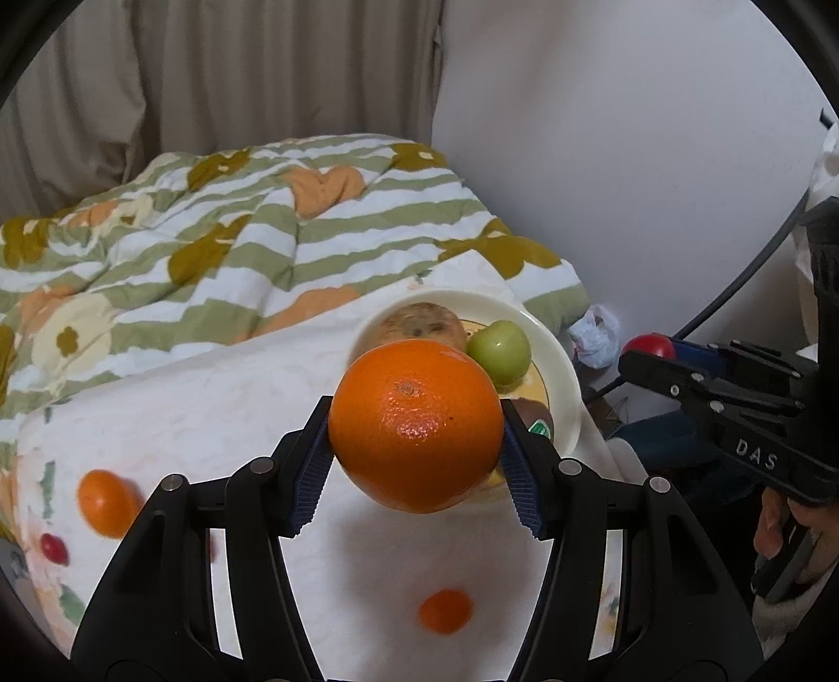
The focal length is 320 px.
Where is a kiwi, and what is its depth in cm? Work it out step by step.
Pixel: (418, 320)
Edge pixels: (374, 325), (463, 327)
Size in the image = √((463 − 374)² + (327 − 325)²) = 89 px
Real size ≈ 6.6 cm
Depth = focal length × real size ÷ size in the image = 320 × 6.6 ÷ 89 = 23.7 cm
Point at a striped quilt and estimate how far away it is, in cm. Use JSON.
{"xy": [205, 254], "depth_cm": 53.6}
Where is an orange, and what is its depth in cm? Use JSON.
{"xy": [415, 413], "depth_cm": 8.3}
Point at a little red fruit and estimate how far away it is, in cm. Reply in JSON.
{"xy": [656, 344], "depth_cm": 14.4}
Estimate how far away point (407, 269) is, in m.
0.552
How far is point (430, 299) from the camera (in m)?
0.298
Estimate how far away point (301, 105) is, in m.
0.988
